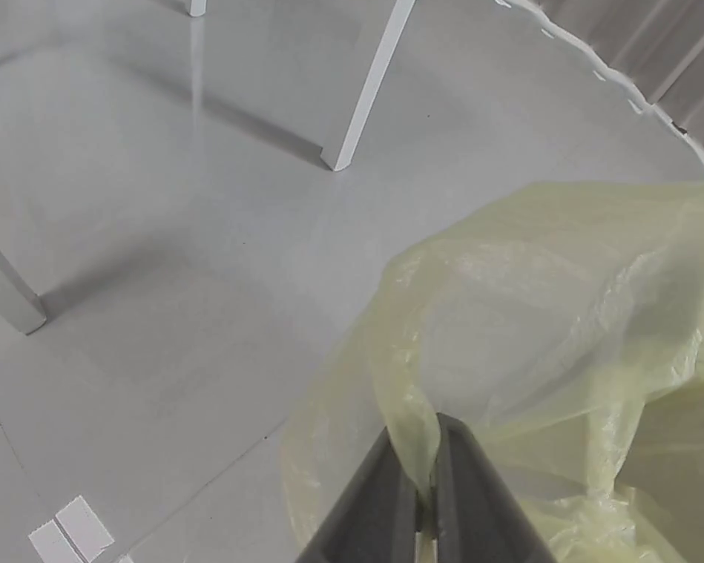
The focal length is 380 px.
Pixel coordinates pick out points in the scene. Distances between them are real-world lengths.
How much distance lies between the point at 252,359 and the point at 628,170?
0.792 meters

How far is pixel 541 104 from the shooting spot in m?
0.664

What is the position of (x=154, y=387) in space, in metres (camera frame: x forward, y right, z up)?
(0.278, -0.149, -0.082)

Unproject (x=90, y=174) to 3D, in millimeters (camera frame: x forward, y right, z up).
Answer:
(337, -261, 95)

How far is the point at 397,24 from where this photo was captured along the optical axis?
10.79 inches

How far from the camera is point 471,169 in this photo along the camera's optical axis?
49.2 cm

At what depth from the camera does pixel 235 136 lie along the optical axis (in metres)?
0.408

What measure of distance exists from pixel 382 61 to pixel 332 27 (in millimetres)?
372

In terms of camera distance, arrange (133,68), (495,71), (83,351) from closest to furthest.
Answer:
1. (83,351)
2. (133,68)
3. (495,71)

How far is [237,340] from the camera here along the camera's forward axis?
0.311 metres

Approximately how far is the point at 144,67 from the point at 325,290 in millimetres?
372

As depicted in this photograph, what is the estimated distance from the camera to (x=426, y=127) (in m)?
0.509

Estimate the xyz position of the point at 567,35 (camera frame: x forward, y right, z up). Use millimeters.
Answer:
(974, 699, 808)

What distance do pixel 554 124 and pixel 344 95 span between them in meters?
0.513

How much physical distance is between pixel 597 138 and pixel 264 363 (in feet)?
2.588

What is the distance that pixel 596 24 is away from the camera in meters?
0.912

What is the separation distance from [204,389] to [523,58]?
0.943m

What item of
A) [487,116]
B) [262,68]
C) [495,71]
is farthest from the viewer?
[495,71]

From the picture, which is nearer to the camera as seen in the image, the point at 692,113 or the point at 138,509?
the point at 138,509

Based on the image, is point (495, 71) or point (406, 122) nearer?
point (406, 122)

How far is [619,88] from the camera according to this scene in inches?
36.40

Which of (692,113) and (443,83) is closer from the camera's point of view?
(443,83)

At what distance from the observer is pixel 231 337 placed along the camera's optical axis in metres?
0.312
